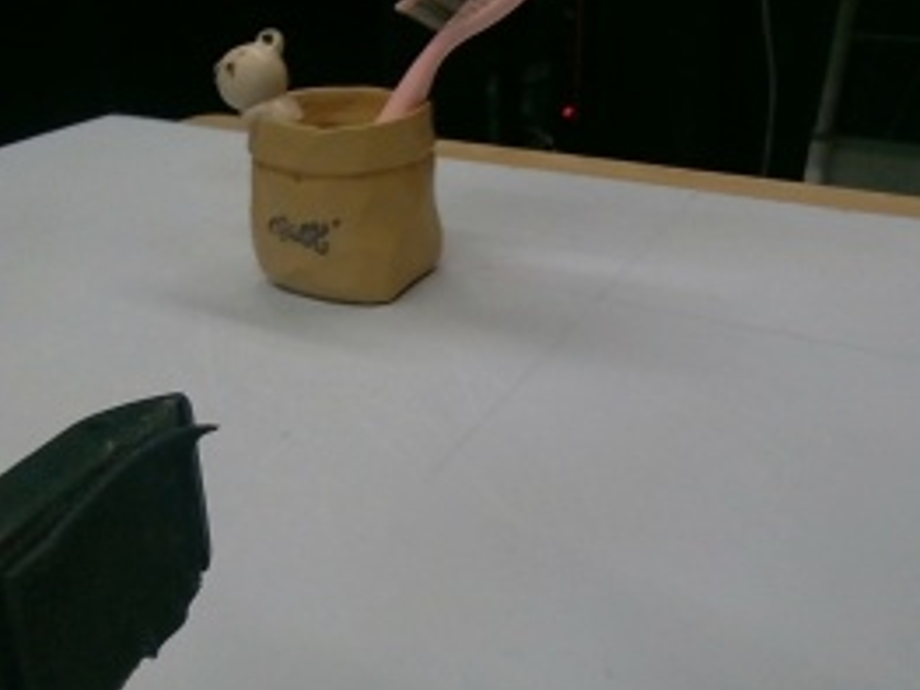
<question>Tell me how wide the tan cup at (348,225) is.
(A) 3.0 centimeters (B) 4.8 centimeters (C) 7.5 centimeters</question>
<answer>(C) 7.5 centimeters</answer>
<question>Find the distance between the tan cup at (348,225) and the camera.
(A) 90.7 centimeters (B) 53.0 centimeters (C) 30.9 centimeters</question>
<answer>(C) 30.9 centimeters</answer>
